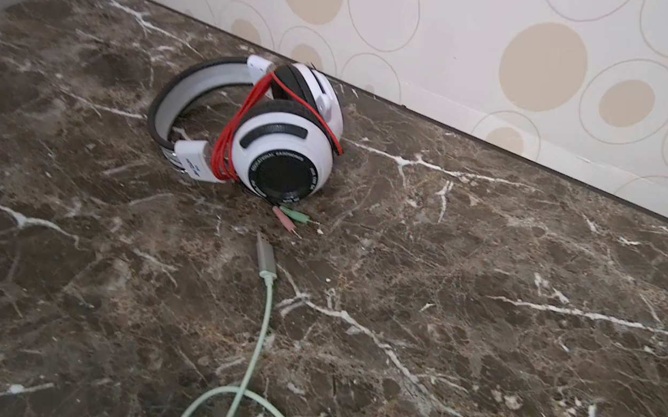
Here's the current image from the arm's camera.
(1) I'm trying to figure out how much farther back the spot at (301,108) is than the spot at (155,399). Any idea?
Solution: About 7.2 cm.
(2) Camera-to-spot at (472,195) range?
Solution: About 43.7 cm.
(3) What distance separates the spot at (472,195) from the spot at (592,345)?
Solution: About 20.4 cm.
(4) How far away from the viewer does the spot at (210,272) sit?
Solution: About 36.1 cm.
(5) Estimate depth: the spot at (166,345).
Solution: About 31.7 cm.
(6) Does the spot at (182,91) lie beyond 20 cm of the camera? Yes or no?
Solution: Yes.
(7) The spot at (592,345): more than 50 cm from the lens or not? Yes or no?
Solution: No.
